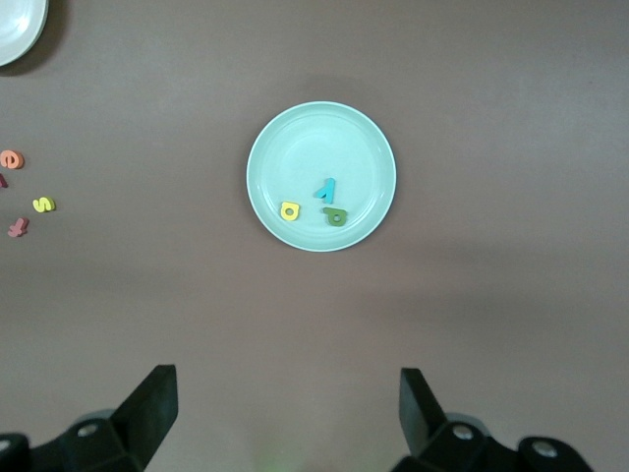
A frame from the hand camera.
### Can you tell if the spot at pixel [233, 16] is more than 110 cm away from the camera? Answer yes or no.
No

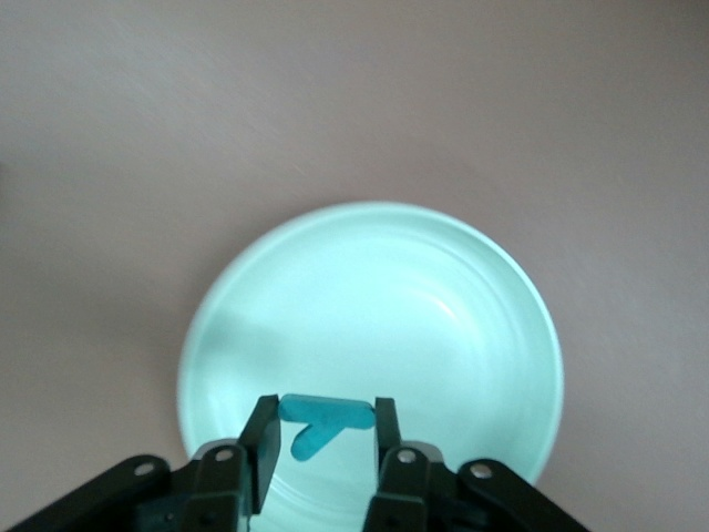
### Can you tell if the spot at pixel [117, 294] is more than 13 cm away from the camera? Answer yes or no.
Yes

